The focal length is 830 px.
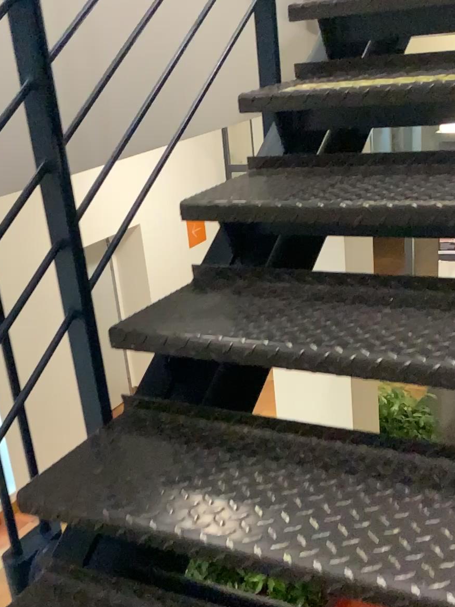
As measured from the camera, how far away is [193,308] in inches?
61.5

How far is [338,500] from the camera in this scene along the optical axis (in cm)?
121

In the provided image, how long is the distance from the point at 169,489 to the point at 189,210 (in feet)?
2.00

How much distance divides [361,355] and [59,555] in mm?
631

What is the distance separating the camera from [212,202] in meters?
1.66

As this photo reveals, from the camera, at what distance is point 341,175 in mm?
1699

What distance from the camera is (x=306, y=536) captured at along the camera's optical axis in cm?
114

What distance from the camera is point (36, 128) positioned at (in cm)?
145

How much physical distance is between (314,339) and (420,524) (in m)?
0.35

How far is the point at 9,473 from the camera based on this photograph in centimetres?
149

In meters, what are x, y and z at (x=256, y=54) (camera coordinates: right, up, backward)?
(0.07, 0.64, -2.17)

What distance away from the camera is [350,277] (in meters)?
1.64

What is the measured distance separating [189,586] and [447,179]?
0.89 meters

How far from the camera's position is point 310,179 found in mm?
1702

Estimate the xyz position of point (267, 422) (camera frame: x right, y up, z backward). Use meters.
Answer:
(0.07, -0.21, -1.47)

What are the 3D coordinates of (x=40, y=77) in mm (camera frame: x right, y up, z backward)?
(-313, 378, -1413)
